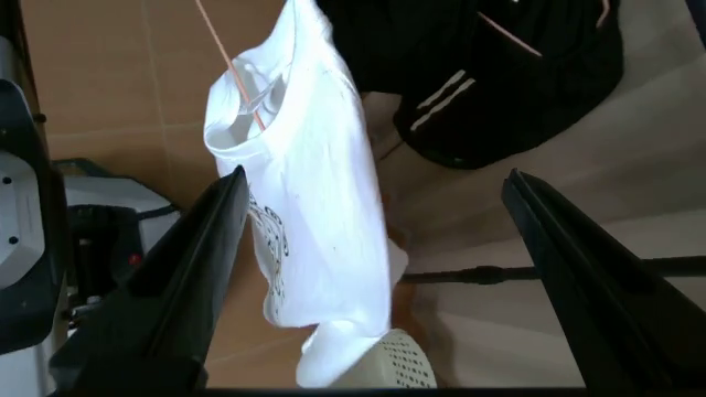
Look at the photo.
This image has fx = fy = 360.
Q1. farther from camera: the spot at pixel column 539, row 50 or the spot at pixel column 125, row 116?
A1. spot at pixel column 125, row 116

Q2. Is the spot at pixel column 34, row 381 nearer than 5.6 inches to the camera or not?
A2. nope

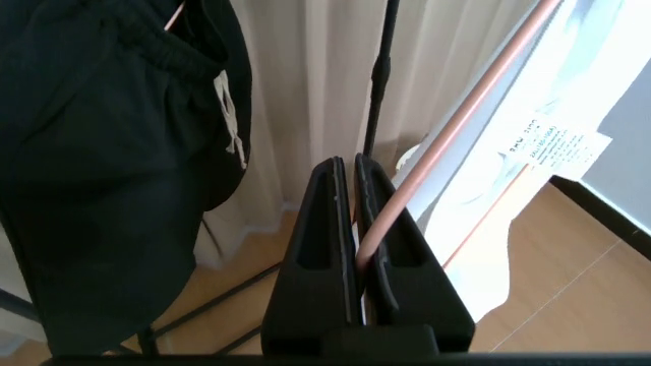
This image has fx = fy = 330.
Q3. farther from camera: the spot at pixel column 515, row 266 or the spot at pixel column 335, row 23?
A3. spot at pixel column 515, row 266

Q4. Is the spot at pixel column 144, row 17 nearer than 20 inches to the camera or not?
A4. yep

